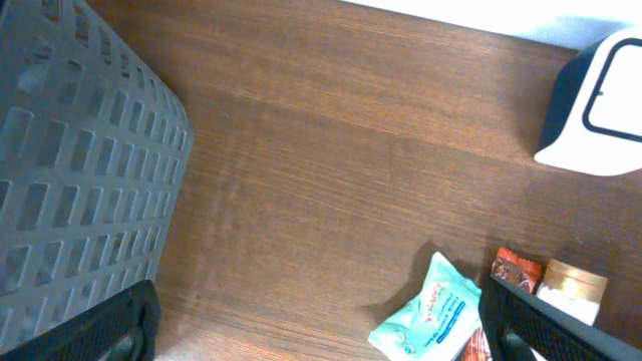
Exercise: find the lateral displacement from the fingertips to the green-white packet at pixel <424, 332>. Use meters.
right: 0.109
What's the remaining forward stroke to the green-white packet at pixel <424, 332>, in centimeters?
16.7
